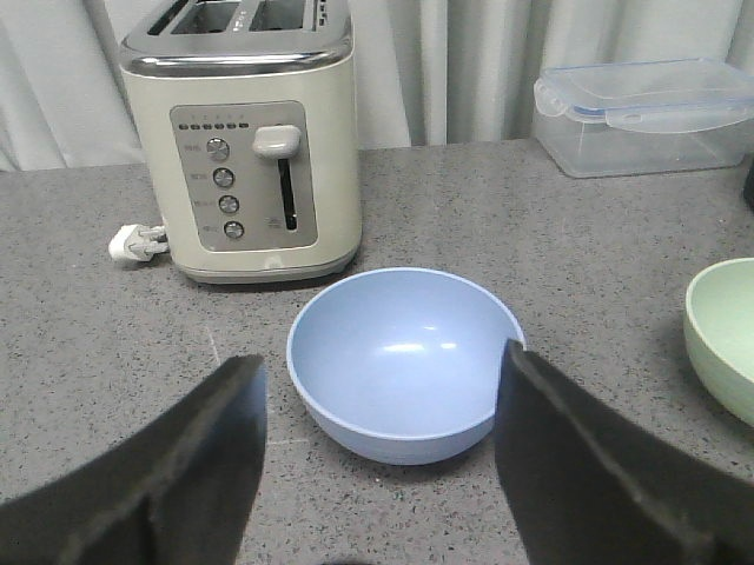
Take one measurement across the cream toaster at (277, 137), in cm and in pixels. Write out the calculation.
Real size ≈ 13.9 cm
Edges: (143, 144), (355, 134)
Size in pixels = √((355 − 143)² + (144 − 134)²) = 212 px
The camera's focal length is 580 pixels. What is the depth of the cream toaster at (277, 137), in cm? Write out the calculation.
Depth = focal length × real size / size in pixels = 580 × 13.9 / 212 = 38.0 cm
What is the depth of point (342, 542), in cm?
28.9
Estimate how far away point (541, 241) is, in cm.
49.6
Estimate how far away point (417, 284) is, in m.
0.38
